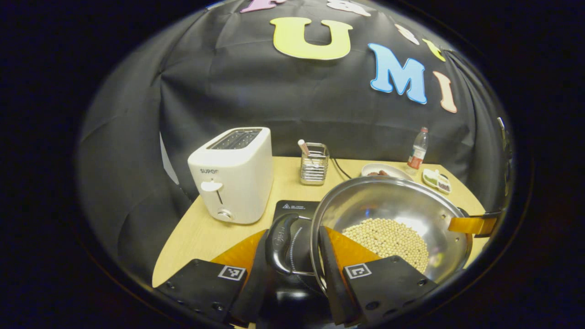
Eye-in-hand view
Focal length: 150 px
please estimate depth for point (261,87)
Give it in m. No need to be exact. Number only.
0.44

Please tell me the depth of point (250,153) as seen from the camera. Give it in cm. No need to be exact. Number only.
24

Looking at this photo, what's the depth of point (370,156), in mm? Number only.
611

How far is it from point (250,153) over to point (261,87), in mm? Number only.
363

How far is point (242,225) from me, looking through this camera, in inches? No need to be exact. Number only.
12

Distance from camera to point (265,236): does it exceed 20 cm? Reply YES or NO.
NO.

